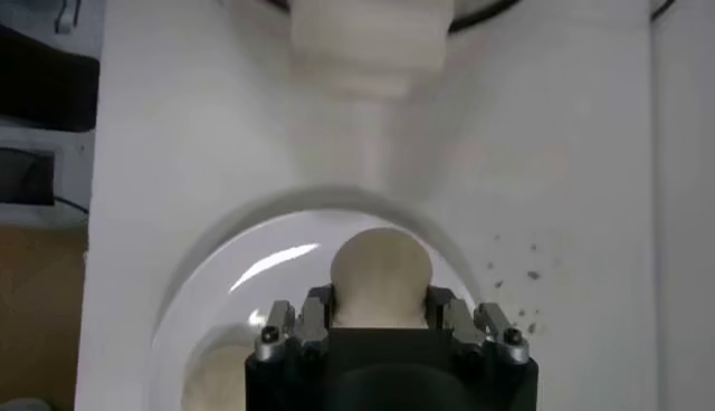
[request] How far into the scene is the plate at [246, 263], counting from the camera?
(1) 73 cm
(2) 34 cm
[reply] (2) 34 cm
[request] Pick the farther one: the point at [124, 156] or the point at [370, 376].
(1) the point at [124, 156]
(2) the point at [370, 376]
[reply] (1) the point at [124, 156]
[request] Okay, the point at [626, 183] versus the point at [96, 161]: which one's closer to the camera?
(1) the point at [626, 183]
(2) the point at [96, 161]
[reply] (2) the point at [96, 161]
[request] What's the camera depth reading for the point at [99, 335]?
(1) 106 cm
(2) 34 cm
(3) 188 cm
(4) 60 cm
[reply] (2) 34 cm
